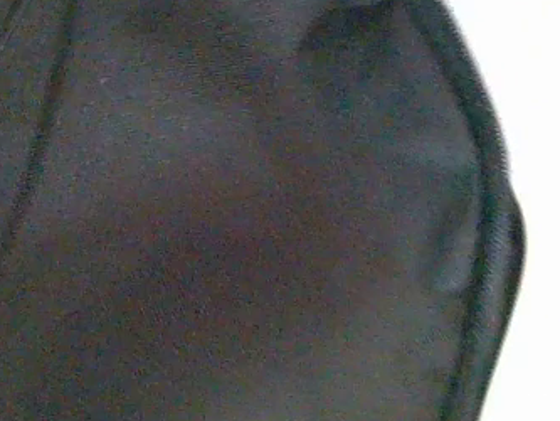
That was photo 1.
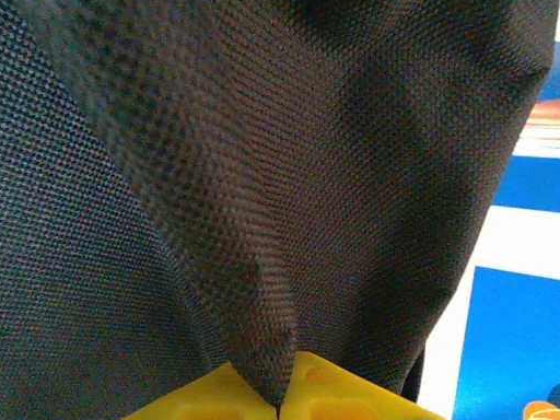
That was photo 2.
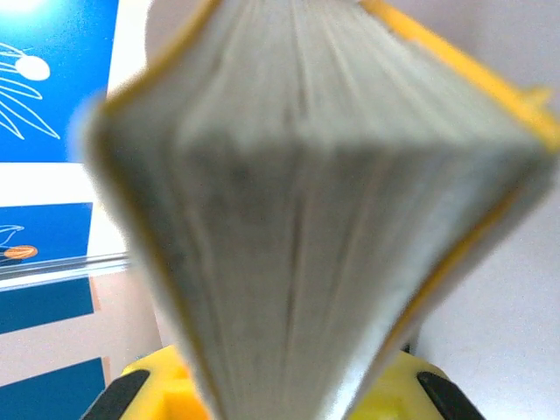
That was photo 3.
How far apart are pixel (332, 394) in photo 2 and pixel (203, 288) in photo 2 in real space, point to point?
2.8 centimeters
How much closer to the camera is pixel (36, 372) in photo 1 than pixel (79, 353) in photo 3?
61.3 centimeters
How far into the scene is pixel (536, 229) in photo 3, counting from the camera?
18.7 centimeters
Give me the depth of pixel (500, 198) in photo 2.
77.6 centimeters
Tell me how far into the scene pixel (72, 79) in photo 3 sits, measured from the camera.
46.3 centimeters
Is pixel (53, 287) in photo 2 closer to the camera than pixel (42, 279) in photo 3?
Yes
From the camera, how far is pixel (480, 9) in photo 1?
33.2 centimeters
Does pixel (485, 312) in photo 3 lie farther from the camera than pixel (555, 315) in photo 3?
Yes
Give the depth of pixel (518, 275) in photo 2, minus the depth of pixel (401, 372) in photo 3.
67.7 centimeters
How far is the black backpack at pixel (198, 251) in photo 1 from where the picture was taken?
19.1 centimeters
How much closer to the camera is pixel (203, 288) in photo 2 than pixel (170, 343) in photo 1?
11.5 centimeters
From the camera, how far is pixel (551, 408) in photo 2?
68.3 centimeters
